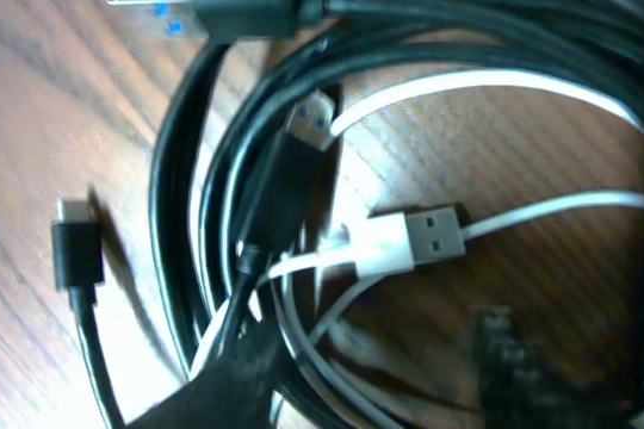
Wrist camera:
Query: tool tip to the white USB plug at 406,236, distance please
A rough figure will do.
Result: 31 mm
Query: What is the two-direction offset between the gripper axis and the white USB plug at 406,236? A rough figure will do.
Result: Right 10 mm / up 26 mm
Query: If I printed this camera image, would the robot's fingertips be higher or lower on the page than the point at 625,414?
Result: Higher
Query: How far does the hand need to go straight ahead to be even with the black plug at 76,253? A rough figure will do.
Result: 29 mm
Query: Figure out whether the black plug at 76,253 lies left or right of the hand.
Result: Left
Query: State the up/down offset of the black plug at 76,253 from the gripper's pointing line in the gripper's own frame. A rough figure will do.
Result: Up 11 mm
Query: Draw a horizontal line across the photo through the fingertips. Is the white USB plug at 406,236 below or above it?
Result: Above
